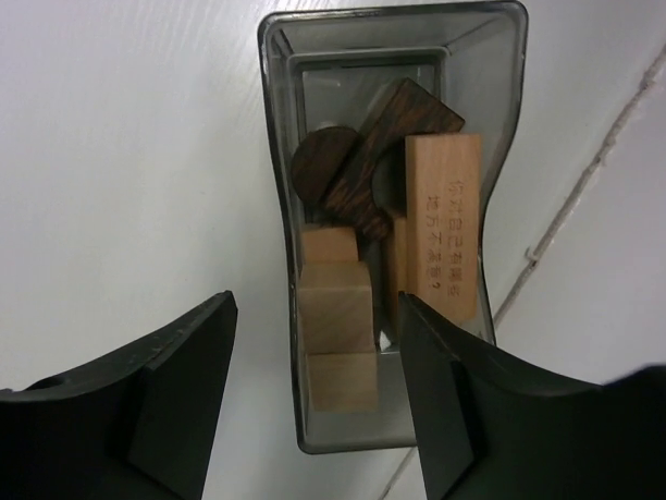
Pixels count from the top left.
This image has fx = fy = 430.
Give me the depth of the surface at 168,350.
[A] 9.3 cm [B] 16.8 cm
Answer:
[A] 9.3 cm
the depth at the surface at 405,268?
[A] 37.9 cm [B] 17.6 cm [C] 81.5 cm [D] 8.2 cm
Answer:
[B] 17.6 cm
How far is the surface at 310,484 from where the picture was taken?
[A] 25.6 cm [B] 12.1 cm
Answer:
[A] 25.6 cm
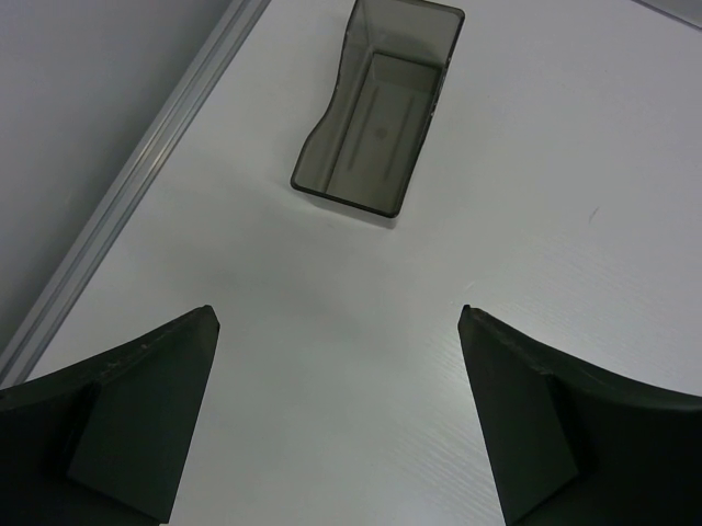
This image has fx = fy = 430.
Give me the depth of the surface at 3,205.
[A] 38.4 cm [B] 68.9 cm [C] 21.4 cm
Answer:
[A] 38.4 cm
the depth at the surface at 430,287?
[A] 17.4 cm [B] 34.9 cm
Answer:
[B] 34.9 cm
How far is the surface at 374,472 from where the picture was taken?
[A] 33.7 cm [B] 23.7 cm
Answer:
[A] 33.7 cm
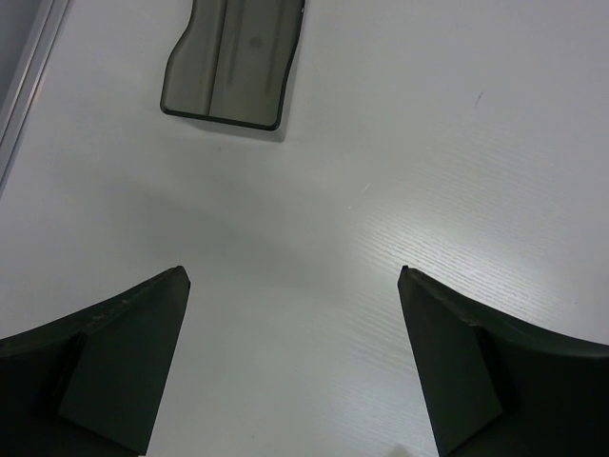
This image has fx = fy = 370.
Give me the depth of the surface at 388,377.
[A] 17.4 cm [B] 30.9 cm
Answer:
[B] 30.9 cm
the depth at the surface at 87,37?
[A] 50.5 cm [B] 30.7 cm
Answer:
[B] 30.7 cm
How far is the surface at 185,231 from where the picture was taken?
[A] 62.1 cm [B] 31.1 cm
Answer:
[B] 31.1 cm
